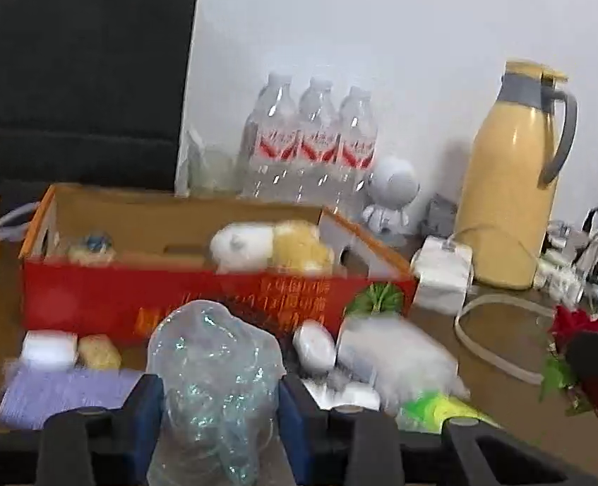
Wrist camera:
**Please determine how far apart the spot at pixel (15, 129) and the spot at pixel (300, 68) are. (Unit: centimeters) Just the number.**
40.9

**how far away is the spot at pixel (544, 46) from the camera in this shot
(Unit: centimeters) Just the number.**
87.4

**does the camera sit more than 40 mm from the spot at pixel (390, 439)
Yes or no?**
yes

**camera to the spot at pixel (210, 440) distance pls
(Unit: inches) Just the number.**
5.1

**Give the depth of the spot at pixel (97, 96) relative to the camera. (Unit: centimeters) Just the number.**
56.5

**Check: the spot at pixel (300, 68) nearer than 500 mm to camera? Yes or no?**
no

